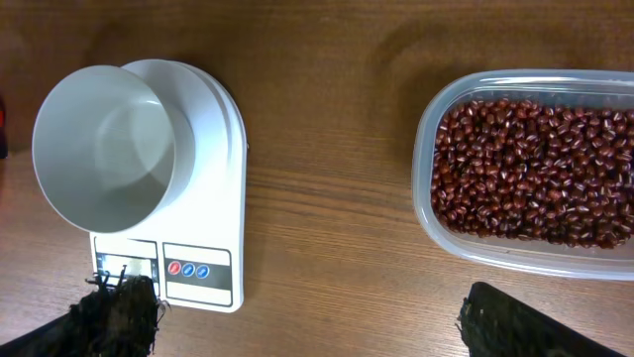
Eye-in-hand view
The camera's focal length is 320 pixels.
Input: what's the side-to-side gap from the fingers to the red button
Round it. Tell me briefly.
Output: Just about 13 cm to the left.
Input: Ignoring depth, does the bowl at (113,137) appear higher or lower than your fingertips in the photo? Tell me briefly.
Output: The bowl at (113,137) is higher in the photo.
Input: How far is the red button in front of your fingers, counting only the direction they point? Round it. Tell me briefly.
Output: 16 cm from the fingertips.
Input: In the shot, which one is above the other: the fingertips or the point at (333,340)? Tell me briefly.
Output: In the shot, the fingertips are above the point at (333,340).
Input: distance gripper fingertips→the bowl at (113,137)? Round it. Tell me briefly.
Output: Close to 26 cm.
